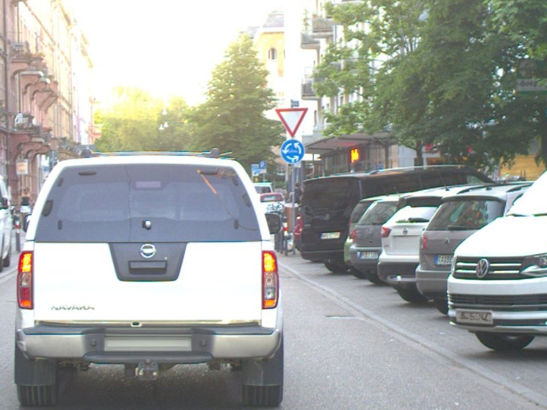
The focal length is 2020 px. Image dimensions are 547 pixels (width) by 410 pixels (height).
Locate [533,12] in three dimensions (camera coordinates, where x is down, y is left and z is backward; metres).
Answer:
(-4.03, -5.48, -42.90)

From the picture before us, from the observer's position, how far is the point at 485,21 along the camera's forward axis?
47645 mm

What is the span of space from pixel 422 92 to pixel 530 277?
29.4 m

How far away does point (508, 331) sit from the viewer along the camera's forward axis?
18.6m

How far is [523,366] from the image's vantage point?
18.0 m

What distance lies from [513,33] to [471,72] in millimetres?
2852

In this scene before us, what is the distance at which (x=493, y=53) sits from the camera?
154 feet

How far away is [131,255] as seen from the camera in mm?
12982

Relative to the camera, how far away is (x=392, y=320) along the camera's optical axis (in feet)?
82.3

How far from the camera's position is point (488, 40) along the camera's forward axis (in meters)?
47.5

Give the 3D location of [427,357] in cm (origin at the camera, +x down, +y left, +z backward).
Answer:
(142, -143, -1890)

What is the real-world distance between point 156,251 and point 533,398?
12.3 feet

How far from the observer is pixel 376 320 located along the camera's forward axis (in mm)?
24834

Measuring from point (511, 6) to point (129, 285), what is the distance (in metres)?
32.0

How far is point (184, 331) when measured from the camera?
13.0 metres

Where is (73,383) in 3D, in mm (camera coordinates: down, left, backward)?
(1254, 1417, -14236)

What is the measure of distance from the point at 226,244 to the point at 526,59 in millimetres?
34658
